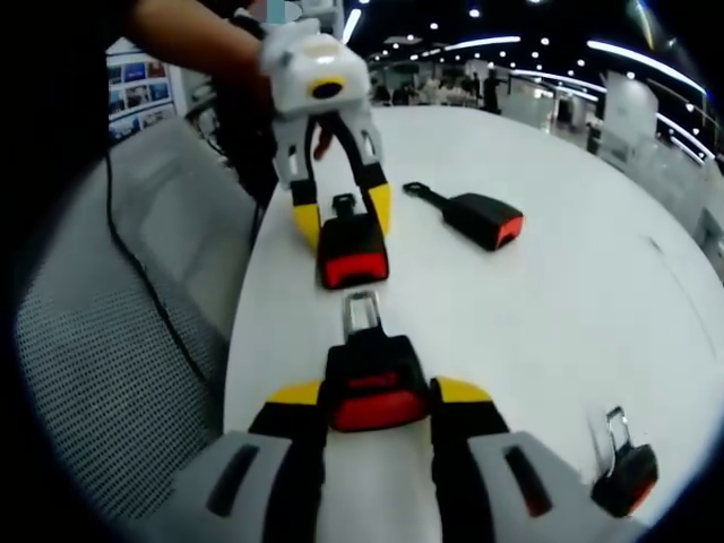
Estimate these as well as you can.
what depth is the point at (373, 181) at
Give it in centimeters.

Close to 19.8 centimeters.

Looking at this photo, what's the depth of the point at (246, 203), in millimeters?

280 millimeters.

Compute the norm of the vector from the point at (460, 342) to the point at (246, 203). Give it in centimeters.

My estimate is 30.0 centimeters.

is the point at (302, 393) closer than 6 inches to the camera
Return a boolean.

True

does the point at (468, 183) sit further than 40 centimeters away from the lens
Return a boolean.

False

